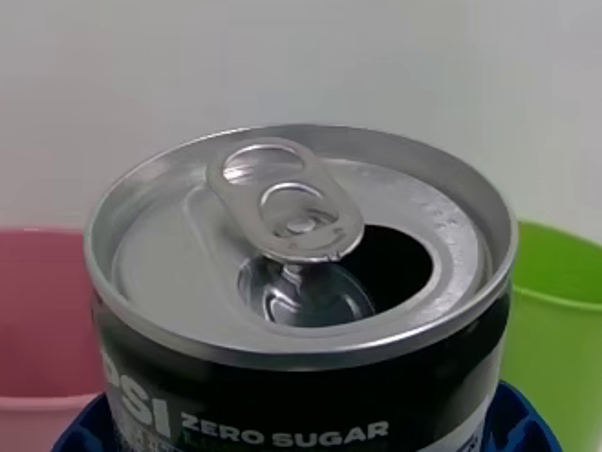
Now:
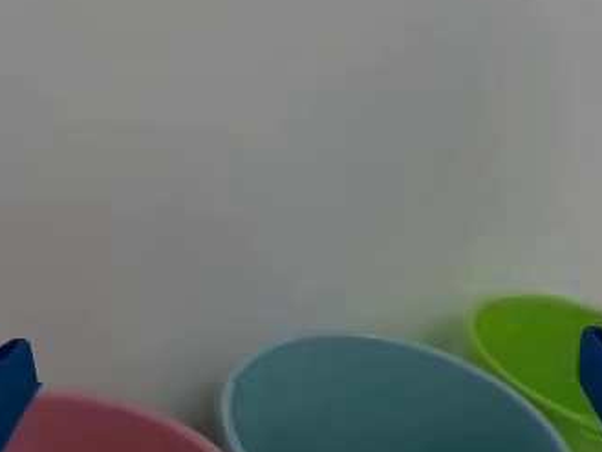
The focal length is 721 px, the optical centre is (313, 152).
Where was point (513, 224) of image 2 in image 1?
[476, 154]
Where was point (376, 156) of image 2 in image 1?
[345, 80]
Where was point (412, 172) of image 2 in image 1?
[378, 97]
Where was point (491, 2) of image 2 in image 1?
out of view
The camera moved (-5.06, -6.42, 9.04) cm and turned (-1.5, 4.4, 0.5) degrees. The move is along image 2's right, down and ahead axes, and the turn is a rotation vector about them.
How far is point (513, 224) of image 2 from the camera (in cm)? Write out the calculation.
Match in image 1: (476, 154)
Lens distortion: small
Without the rotation = (476, 154) rotated by (1.5, -4.4, -0.5) degrees = (419, 134)
Shift in x = 419 - 513 = -94 px
Pixels from centre = 419 - 313 = 106 px
Depth = (focal length * move right - pixels from centre * move ahead) / shift = (721 * (-5.06) - 106 * 9.04) / (-94) = (-3648.26 - 958.24) / (-94) = -4606.5 / (-94) = 49.0 cm
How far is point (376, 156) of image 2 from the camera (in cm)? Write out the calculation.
Match in image 1: (345, 80)
Lens distortion: small
Without the rotation = (345, 80) rotated by (1.5, -4.4, -0.5) degrees = (289, 61)
Shift in y = 61 - 156 = -95 px
Pixels from centre = 61 - 152 = -91 px
Depth = (focal length * move down - pixels from centre * move ahead) / shift = (721 * (-6.42) - (-91) * 9.04) / (-95) = (-4628.82 - (-822.64)) / (-95) = -3806.18 / (-95) = 40.1 cm
